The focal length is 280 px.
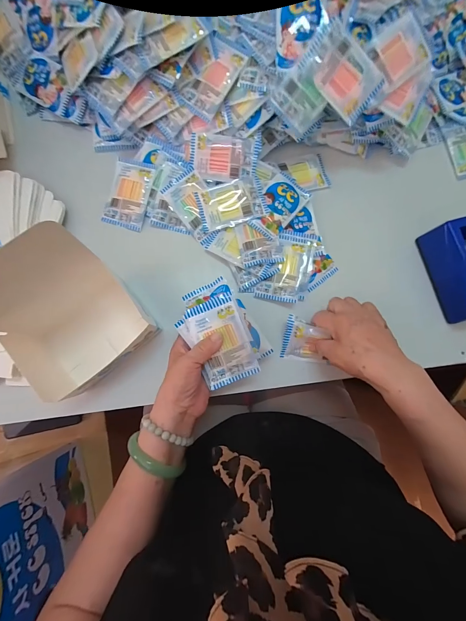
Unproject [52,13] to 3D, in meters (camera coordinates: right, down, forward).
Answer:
(-0.263, -0.434, 0.407)

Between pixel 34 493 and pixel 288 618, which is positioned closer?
pixel 288 618

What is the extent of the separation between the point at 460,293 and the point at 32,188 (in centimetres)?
65.2

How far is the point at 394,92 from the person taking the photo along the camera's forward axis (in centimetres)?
38.5

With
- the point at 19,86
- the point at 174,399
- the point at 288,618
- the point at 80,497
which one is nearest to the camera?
the point at 288,618

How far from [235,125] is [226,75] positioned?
2.40 inches

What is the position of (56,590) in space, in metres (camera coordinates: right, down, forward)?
(-0.178, 0.283, 0.281)

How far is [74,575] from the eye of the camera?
0.916ft

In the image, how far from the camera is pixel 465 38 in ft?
1.620

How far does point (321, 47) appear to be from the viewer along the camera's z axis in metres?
0.354

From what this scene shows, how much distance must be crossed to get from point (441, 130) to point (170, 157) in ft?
1.569

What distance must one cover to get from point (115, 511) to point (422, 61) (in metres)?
0.664

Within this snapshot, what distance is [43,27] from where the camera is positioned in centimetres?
41.8

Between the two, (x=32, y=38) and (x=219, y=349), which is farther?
(x=32, y=38)

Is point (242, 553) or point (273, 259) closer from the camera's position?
point (242, 553)

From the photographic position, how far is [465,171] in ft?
1.614

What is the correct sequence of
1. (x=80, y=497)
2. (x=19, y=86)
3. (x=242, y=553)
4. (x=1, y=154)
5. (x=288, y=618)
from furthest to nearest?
(x=80, y=497) > (x=19, y=86) > (x=1, y=154) > (x=242, y=553) > (x=288, y=618)

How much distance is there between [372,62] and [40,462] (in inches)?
30.50

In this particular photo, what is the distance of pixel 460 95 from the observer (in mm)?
492

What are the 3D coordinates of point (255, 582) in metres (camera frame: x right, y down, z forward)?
(0.015, 0.183, 0.188)

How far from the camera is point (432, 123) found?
493mm

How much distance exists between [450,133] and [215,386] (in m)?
0.595

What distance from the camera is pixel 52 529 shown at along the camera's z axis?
0.455m
